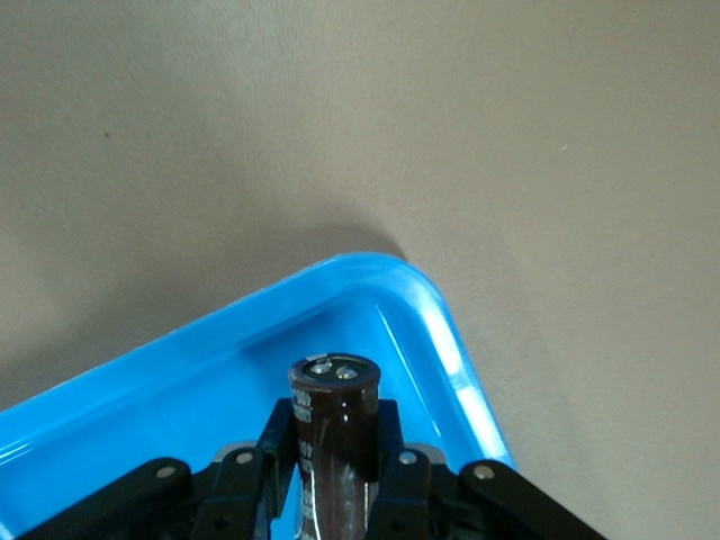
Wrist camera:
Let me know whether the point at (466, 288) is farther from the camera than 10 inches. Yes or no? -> no
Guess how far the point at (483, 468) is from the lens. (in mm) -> 110 millimeters
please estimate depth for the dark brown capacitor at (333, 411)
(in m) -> 0.126 meters
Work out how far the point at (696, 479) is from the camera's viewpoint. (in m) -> 0.230 meters
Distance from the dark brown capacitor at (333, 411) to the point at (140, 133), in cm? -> 13.5 centimeters
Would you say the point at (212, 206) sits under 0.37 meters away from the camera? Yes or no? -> yes
